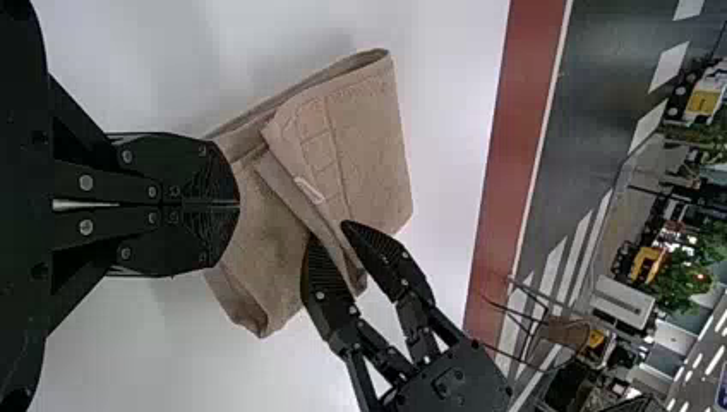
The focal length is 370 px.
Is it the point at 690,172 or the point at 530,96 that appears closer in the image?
the point at 530,96

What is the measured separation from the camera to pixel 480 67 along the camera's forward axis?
1.602ft

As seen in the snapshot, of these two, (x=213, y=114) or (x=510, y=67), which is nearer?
(x=213, y=114)

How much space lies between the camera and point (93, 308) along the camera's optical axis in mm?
258

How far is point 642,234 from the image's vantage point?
27.759ft

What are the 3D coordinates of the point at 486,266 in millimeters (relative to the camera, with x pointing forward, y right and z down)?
(3062, 1010, 516)

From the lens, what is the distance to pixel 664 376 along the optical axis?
7.716 meters

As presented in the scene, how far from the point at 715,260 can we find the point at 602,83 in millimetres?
8106

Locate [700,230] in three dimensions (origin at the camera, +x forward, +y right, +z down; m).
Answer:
(8.721, 7.988, 0.628)

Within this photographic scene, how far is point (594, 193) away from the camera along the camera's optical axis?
193.33 inches

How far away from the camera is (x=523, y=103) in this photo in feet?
8.376

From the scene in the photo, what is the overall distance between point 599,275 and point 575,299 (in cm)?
108.4

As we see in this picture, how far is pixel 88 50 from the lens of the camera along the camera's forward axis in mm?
208

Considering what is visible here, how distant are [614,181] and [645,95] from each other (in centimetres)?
126.9

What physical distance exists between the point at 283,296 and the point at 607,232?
7.294 m

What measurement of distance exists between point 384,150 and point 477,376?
20.0cm

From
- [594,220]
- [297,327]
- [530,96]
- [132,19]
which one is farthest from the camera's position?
[594,220]

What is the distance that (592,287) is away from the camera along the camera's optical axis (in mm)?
6701

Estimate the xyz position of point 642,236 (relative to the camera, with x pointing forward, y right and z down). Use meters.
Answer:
(8.464, 6.409, 0.728)

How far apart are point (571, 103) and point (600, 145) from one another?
1.510 metres

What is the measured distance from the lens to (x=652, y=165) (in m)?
6.901

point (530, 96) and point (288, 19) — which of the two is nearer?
point (288, 19)

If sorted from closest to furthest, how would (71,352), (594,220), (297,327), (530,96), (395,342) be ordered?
(71,352) < (297,327) < (395,342) < (530,96) < (594,220)
